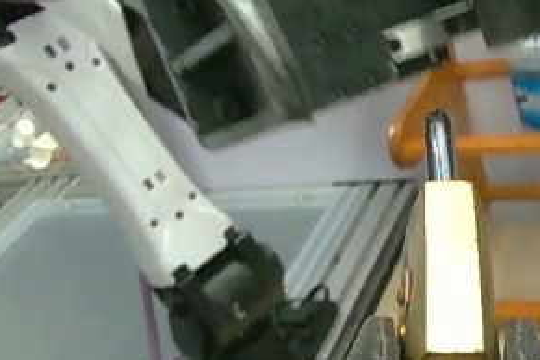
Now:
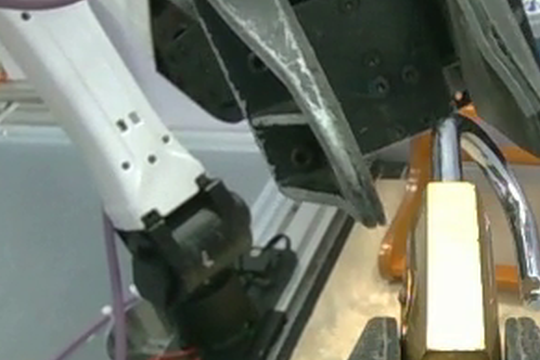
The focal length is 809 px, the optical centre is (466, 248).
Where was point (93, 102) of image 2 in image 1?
[119, 162]
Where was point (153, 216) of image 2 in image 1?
[182, 270]
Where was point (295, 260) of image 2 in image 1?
[336, 309]
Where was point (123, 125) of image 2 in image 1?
[149, 183]
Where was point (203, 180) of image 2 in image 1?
[231, 234]
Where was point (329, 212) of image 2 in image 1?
[369, 260]
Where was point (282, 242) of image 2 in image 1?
[322, 292]
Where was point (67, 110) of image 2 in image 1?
[94, 170]
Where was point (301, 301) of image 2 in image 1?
[343, 350]
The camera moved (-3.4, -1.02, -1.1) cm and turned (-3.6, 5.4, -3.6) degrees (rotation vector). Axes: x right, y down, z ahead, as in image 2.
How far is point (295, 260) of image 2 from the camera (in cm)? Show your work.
Match in image 1: (336, 309)
Lens distortion: small
With the camera's turn undone = (336, 309) rotated by (3.6, -5.4, 3.6) degrees = (255, 248)
Shift in x = 255 − 295 = -40 px
Pixels from centre = 255 − 466 = -211 px
Depth = (focal length × move right − pixels from centre × move ahead) ÷ shift = (809 × (-3.4) − (-211) × (-1.1)) ÷ (-40) = (-2750.6 − 232.1) ÷ (-40) = -2982.7 ÷ (-40) = 74.6 cm
